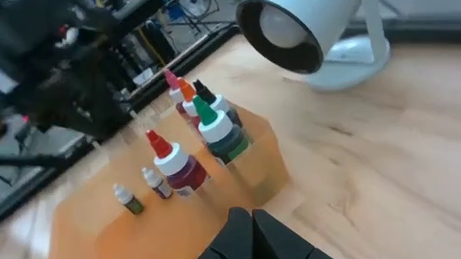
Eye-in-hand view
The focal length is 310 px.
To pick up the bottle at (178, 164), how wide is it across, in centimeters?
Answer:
About 2.5 centimeters, judging by the image.
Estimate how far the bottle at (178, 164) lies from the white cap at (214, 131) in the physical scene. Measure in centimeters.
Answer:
I'd say 4.1 centimeters.
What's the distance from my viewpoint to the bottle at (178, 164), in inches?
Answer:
Approximately 10.2 inches.
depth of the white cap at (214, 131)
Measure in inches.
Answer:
I'd estimate 10.3 inches.
